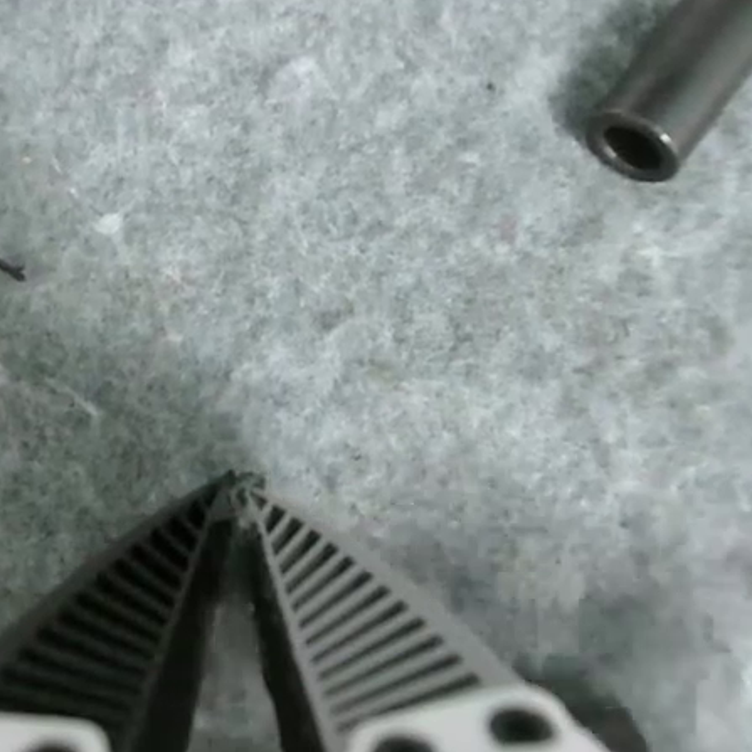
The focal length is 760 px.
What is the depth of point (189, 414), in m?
0.134
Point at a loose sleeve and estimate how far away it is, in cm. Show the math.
Pixel: (687, 74)
Opposite edges: (648, 41), (729, 102)
Size in pixels = sqrt((729 - 648)^2 + (102 - 41)^2) = 101 px
Actual size ≈ 1.6 cm
Distance = focal length * actual size / size in pixels = 760 * 1.6 / 101 = 12.0 cm
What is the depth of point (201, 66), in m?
0.138
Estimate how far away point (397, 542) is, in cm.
13.1
